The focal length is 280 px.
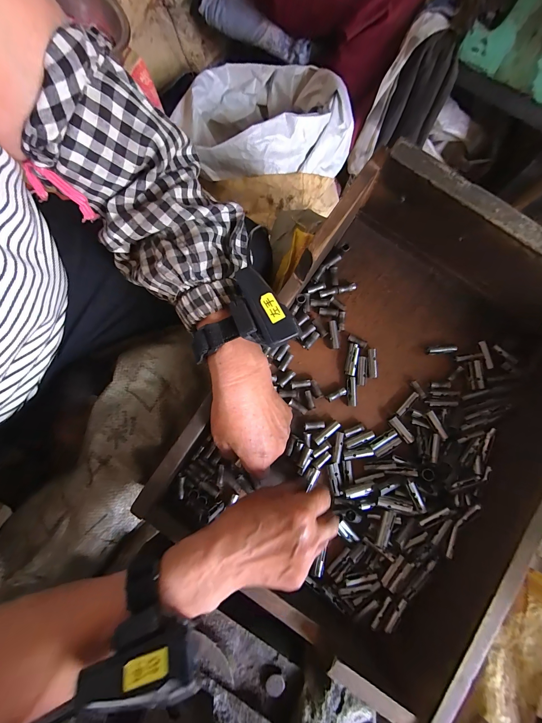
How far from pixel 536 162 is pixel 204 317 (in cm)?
82.3

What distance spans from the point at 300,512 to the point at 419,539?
0.173 m

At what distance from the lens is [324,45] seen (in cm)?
63.5

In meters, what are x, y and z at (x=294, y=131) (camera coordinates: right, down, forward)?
(0.042, -0.419, 0.502)

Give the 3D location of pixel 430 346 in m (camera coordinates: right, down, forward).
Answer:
(0.207, -0.019, 0.358)

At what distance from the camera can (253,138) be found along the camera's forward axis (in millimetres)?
491

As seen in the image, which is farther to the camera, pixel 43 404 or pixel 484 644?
pixel 43 404

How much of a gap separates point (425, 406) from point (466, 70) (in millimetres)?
653

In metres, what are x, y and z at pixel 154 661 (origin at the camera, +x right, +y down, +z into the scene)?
(-0.072, 0.185, 0.170)

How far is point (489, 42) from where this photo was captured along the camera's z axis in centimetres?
47.5

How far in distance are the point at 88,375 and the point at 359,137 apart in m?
0.849

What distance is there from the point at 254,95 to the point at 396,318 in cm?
67.3

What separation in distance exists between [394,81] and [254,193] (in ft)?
1.239

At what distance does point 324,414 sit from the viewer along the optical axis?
0.347m

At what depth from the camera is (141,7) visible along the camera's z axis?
2.101ft

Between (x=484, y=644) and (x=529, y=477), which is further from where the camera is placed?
(x=529, y=477)

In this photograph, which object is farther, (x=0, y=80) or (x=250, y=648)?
(x=250, y=648)

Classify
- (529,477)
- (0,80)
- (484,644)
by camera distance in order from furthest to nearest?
1. (529,477)
2. (484,644)
3. (0,80)

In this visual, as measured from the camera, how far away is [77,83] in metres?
0.175

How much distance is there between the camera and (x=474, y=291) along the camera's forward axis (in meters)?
0.355

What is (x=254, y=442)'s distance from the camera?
0.257m

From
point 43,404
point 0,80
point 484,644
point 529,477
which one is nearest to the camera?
point 0,80

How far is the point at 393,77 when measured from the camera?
568mm
